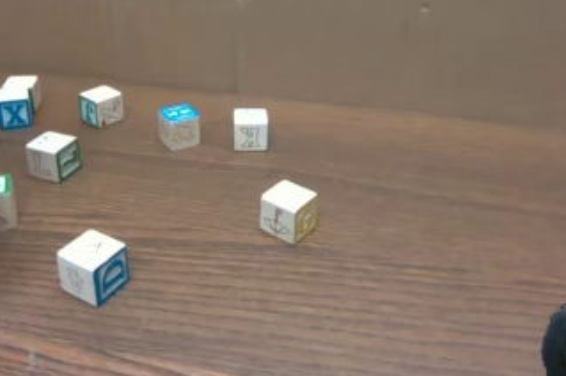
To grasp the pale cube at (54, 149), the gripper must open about 0.042 m.
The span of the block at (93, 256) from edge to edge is 0.046 m.
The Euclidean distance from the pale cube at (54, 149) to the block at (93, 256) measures 0.148 m.
